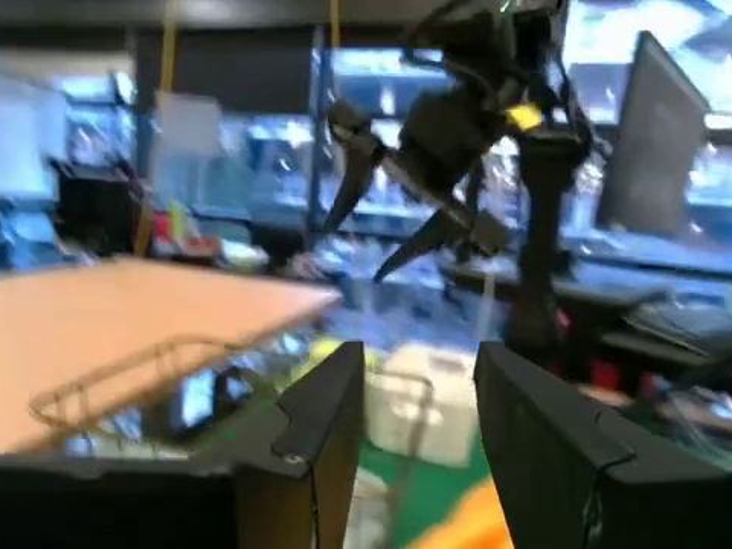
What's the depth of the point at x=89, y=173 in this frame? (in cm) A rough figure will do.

234 cm

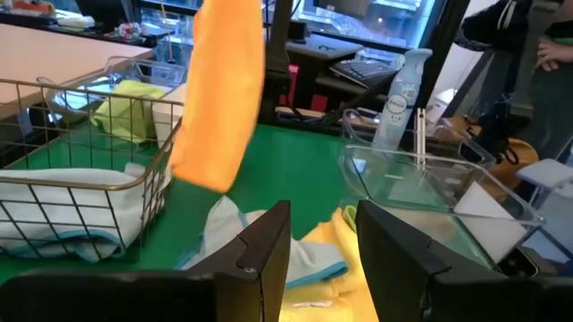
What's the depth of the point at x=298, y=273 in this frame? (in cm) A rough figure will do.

27 cm

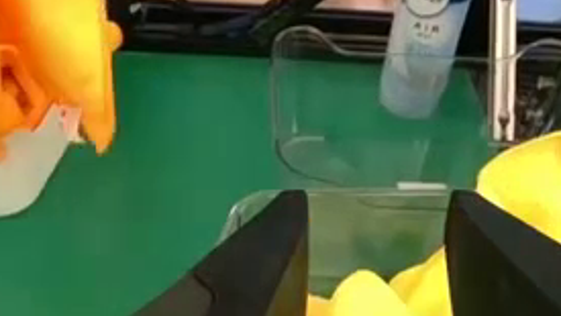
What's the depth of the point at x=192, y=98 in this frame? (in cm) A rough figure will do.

60 cm

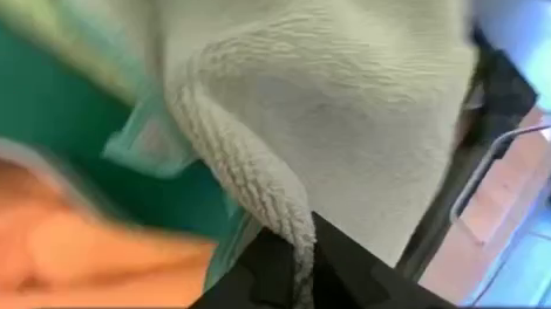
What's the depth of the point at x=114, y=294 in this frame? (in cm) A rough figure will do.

13 cm

